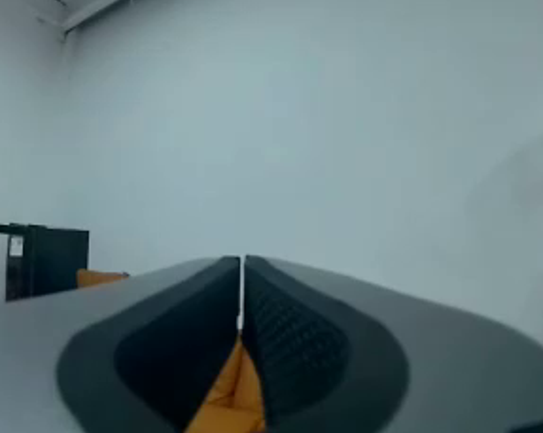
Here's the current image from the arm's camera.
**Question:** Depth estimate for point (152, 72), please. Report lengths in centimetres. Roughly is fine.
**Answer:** Approximately 141 cm

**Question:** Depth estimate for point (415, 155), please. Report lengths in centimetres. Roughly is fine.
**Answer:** Approximately 96 cm

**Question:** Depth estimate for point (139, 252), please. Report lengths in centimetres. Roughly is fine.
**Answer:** Approximately 142 cm

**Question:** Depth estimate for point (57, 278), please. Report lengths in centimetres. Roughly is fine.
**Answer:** Approximately 140 cm

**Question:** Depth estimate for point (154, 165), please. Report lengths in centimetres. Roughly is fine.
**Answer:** Approximately 139 cm

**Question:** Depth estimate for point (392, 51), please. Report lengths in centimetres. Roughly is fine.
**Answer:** Approximately 96 cm

